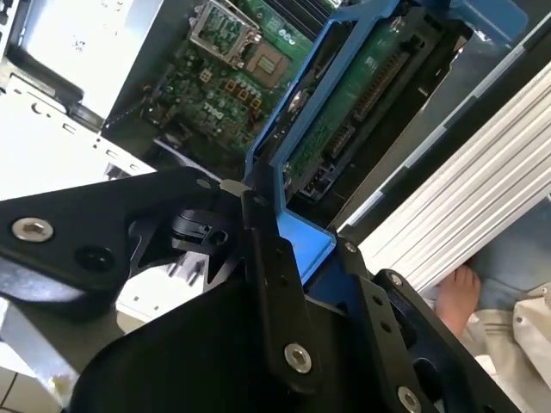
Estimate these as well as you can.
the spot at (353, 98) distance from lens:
134 mm
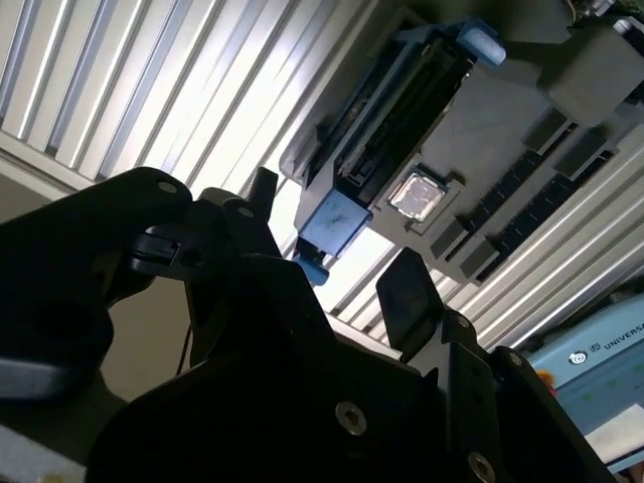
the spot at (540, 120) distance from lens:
293 mm
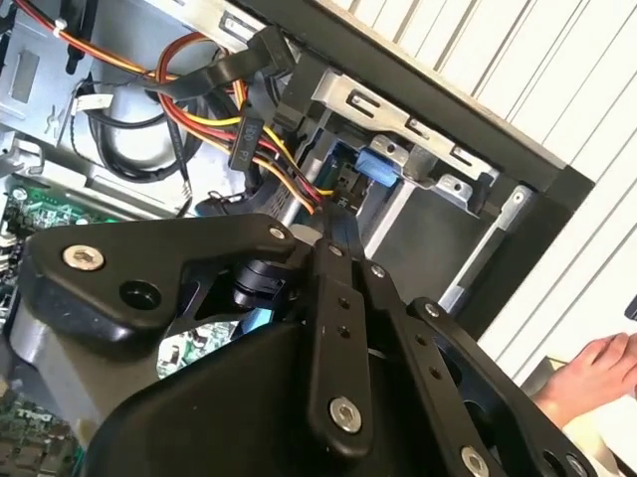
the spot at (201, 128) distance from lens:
153 mm
